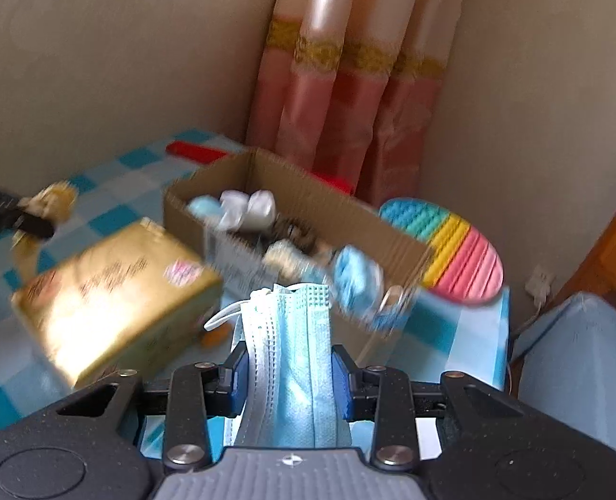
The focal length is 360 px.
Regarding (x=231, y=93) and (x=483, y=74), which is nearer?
(x=231, y=93)

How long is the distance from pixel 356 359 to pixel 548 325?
0.907m

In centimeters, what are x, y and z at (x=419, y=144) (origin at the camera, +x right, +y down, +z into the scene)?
(34.5, -32.9, 102.8)

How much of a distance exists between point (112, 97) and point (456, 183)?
3.276 ft

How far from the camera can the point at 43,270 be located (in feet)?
0.899

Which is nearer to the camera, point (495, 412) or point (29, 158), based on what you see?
point (495, 412)

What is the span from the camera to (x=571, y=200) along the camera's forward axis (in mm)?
878

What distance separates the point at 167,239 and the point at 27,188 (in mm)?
261

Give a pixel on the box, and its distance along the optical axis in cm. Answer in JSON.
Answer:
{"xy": [399, 247], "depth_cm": 35.0}

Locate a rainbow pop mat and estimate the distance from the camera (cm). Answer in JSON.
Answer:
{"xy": [457, 251], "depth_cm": 46.0}

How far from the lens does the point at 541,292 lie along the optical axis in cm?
101.4

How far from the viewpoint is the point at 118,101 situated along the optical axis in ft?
1.336

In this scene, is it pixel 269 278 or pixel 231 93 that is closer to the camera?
pixel 269 278

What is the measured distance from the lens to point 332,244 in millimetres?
389

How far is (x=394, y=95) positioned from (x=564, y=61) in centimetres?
58.8

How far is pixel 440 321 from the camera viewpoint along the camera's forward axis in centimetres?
36.5

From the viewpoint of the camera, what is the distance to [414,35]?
0.627m

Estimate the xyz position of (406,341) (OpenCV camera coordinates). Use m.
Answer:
(0.096, 0.088, 0.330)

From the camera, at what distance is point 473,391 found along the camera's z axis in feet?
0.262
